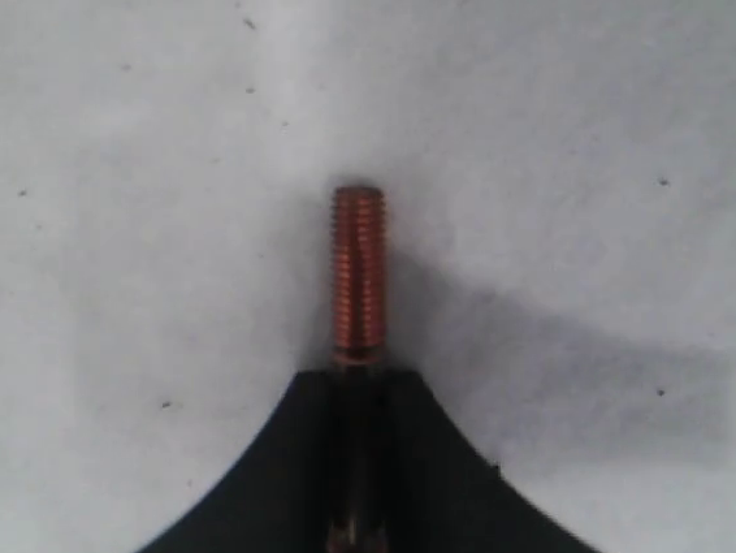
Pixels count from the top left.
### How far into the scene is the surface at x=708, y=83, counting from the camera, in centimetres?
about 10.1 cm

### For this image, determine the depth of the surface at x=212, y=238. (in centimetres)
about 11.5 cm

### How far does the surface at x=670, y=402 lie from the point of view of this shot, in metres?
about 0.118 m

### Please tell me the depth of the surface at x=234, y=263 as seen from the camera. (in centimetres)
about 11.6 cm

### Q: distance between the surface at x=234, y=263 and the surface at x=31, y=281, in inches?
about 1.5 in

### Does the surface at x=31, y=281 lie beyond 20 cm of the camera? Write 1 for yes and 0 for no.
0

